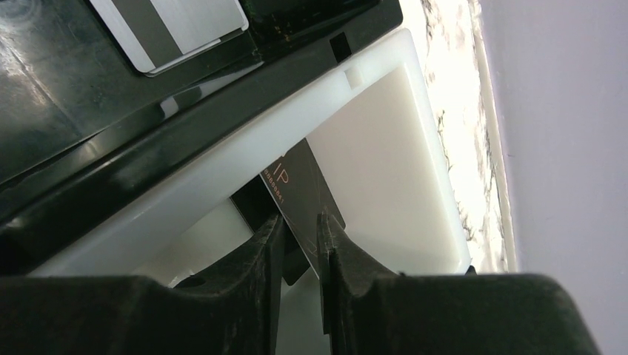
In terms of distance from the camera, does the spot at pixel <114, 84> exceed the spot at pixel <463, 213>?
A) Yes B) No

B) No

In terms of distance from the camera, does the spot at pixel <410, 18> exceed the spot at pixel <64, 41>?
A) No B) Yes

B) Yes

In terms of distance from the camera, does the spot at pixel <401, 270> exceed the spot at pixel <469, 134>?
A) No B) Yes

A) No

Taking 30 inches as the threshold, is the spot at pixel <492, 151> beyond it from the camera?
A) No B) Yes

A) No

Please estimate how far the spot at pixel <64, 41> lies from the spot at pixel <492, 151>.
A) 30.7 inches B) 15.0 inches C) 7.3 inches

B) 15.0 inches

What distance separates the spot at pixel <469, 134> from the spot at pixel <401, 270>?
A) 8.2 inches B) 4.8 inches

A) 8.2 inches

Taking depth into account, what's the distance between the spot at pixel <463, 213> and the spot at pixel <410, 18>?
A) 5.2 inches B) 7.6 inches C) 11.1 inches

B) 7.6 inches

